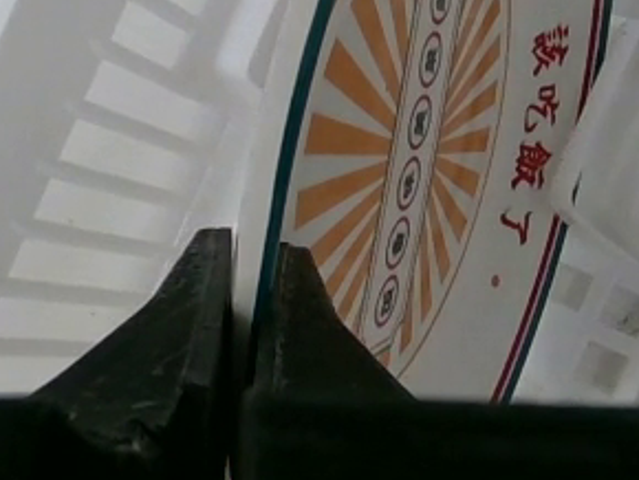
Q: Tell which is farther away: the spot at (380,379) or the spot at (375,75).
A) the spot at (375,75) B) the spot at (380,379)
A: A
Q: Tell which is farther away: the spot at (263,25) or the spot at (366,210).
A) the spot at (263,25) B) the spot at (366,210)
A: A
Q: Tell which is farther away: the spot at (441,67) or the spot at (23,146).
A) the spot at (23,146) B) the spot at (441,67)
A: A
Q: Checking: how far is the spot at (538,18) from my camera right now?
A) 9.1 inches B) 2.1 inches C) 18.7 inches D) 4.4 inches
A: A
Q: I want to know how far the spot at (263,25) is from the spot at (538,18).
A) 8.1 inches B) 5.2 inches C) 12.8 inches D) 3.3 inches
A: D
